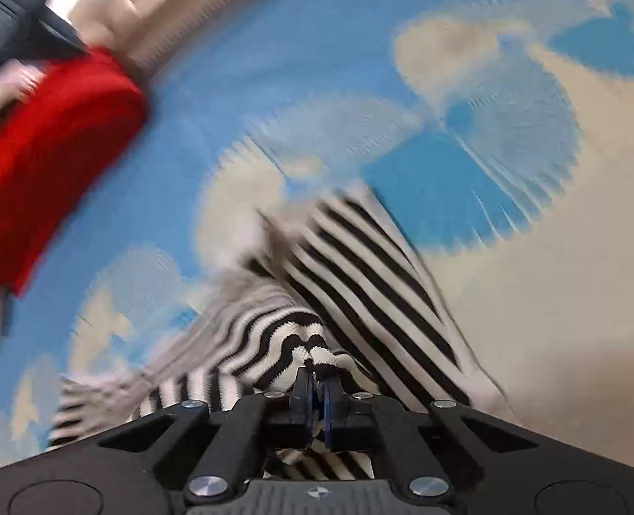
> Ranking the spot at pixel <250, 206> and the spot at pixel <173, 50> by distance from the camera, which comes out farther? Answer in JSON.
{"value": "spot at pixel <173, 50>"}
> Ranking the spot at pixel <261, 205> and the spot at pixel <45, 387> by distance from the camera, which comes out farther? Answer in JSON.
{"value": "spot at pixel <45, 387>"}
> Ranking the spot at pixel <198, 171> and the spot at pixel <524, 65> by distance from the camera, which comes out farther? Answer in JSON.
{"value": "spot at pixel <198, 171>"}
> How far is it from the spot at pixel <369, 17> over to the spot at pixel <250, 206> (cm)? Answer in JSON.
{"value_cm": 35.7}
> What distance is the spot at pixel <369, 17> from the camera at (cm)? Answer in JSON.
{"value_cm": 49.2}
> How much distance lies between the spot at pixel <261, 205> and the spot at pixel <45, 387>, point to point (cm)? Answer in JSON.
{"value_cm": 51.7}
